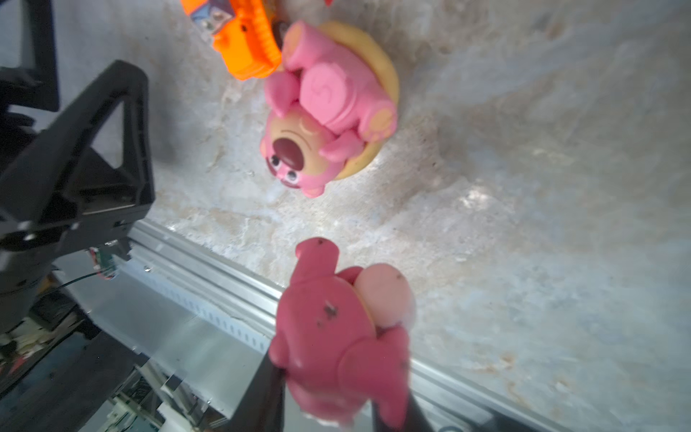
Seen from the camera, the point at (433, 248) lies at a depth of 13 cm.
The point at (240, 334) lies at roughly 30 cm from the camera.
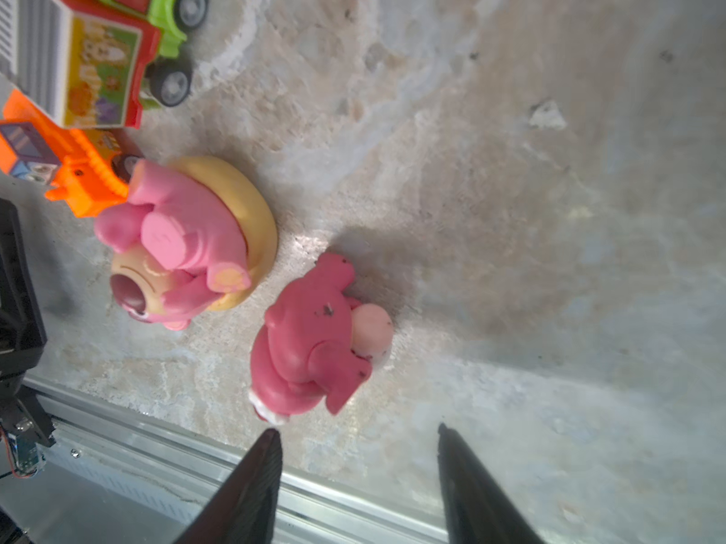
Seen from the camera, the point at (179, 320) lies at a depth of 11 cm.
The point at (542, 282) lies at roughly 10 cm from the camera.
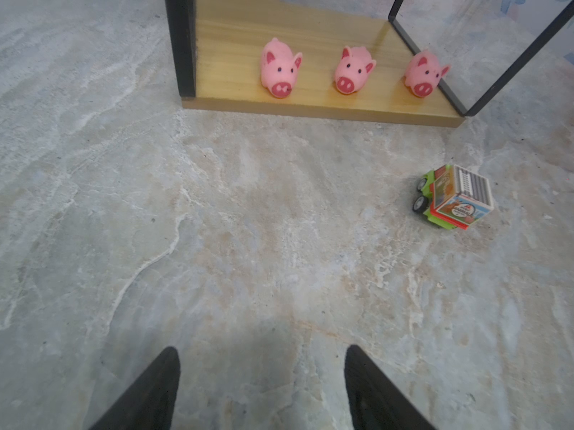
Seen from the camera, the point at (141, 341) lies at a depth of 11 cm.
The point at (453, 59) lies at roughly 38 cm from the camera.
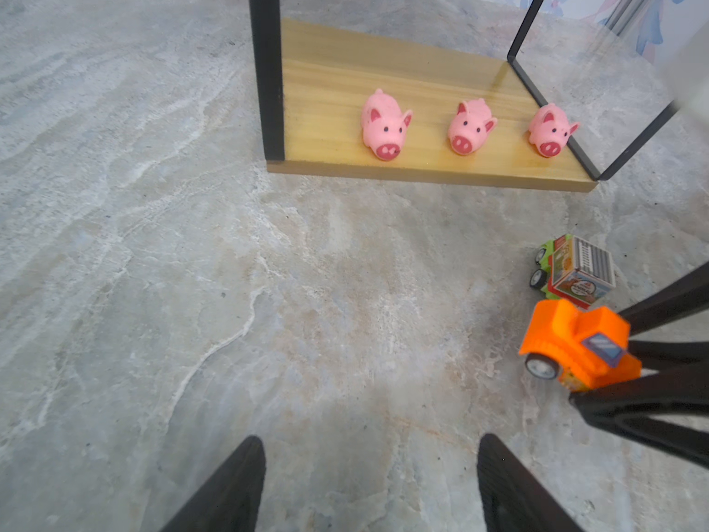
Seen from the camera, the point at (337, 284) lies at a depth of 18 cm.
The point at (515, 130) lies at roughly 29 cm from the camera.
